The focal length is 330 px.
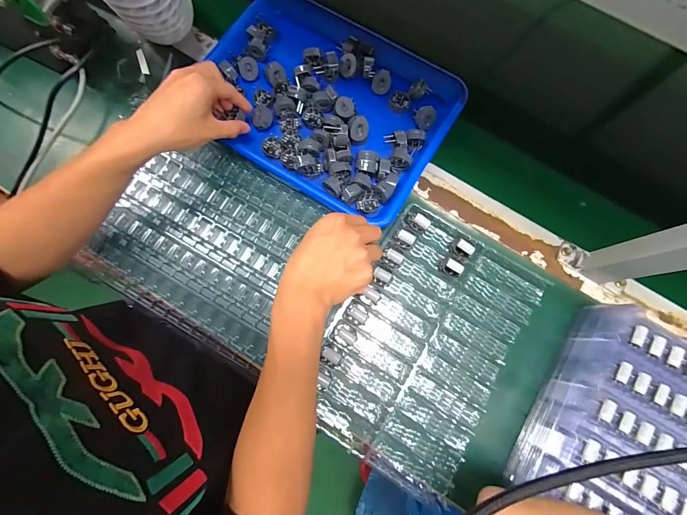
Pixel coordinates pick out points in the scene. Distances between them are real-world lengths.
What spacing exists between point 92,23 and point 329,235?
0.451 metres

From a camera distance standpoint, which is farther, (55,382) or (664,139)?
(664,139)

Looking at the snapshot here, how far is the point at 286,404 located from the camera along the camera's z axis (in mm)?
289

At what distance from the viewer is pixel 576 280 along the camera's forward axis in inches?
16.84

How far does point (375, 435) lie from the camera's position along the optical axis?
37.6 centimetres

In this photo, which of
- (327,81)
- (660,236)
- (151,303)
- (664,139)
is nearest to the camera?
(660,236)

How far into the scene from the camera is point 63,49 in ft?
1.445

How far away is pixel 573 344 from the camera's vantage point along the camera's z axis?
0.398 metres

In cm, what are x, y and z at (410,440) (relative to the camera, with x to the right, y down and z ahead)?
(7.6, 20.8, 37.8)

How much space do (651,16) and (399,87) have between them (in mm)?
295

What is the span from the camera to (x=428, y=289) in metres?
0.418

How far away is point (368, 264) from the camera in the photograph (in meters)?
0.331

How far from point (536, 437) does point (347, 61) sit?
0.517 m

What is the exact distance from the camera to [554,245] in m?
0.436

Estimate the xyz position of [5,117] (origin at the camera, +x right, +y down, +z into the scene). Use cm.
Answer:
(-48.0, -19.9, 47.0)

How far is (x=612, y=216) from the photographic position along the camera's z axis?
442mm

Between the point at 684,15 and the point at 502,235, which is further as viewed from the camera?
the point at 502,235

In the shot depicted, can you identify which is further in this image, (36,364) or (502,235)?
(502,235)

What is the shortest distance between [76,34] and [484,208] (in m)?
0.578

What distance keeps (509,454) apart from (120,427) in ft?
1.267

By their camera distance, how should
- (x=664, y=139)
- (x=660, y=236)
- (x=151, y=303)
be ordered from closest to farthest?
(x=660, y=236) → (x=151, y=303) → (x=664, y=139)

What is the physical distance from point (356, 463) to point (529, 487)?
1.034 meters

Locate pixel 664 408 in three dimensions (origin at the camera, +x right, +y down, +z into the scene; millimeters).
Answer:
(323, 153, 338)
